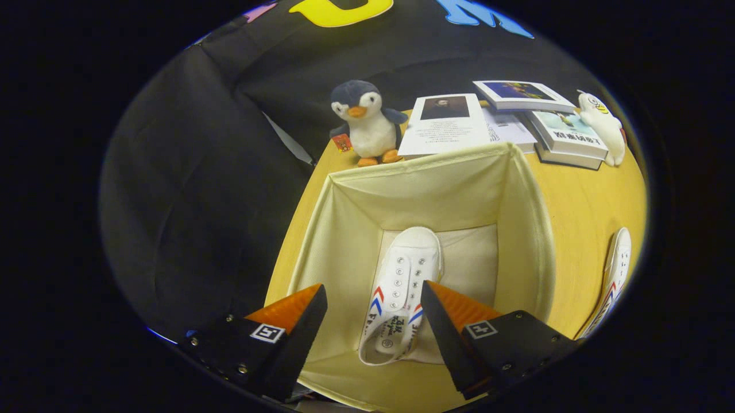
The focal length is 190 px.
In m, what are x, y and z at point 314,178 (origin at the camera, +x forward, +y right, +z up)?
(0.574, -0.186, 0.129)

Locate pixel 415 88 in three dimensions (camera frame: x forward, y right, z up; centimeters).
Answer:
(50.5, 14.8, 50.1)

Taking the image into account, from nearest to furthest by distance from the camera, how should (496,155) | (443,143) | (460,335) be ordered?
1. (460,335)
2. (496,155)
3. (443,143)

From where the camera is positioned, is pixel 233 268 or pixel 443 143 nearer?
pixel 443 143

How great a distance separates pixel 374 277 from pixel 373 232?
8.5 cm

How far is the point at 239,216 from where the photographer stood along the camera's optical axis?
0.66 metres

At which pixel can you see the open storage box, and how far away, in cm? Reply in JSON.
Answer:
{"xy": [526, 229], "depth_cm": 11.5}

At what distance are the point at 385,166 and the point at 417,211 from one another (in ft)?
0.31

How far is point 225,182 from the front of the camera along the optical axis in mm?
591

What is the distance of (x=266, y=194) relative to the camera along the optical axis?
75.7cm

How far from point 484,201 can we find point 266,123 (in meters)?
0.93

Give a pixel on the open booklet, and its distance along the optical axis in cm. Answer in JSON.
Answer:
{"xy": [445, 127], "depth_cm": 30.8}

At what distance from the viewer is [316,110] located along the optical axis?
664 millimetres

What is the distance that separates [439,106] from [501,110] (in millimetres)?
151

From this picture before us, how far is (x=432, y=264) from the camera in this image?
228 mm

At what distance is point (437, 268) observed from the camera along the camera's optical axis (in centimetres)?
22.9

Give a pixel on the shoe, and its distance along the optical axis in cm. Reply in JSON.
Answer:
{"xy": [402, 289], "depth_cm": 22.7}

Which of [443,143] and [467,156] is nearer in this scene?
[467,156]

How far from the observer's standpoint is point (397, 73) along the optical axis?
1.513 feet

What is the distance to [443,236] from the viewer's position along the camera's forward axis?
27.9 centimetres
